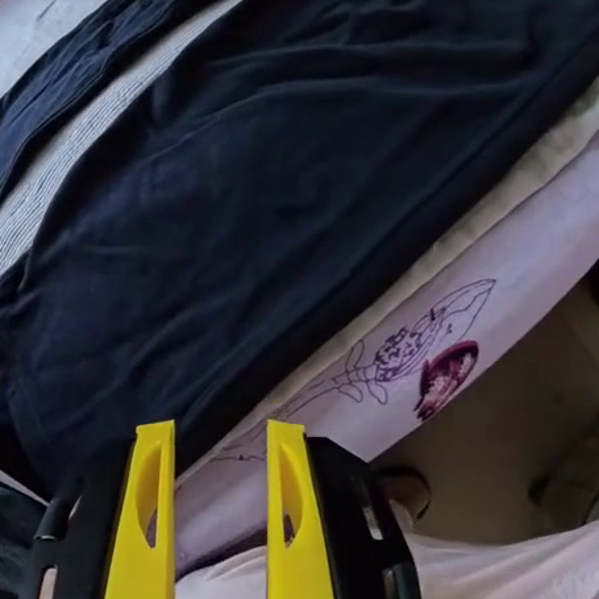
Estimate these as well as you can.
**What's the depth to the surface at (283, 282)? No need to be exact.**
24 centimeters.

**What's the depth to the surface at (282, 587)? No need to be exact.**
6 centimeters.

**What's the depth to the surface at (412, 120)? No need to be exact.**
26 centimeters.

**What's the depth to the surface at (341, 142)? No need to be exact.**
26 centimeters.

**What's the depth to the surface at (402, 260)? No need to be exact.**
24 centimeters.

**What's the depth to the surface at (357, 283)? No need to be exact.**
24 centimeters.

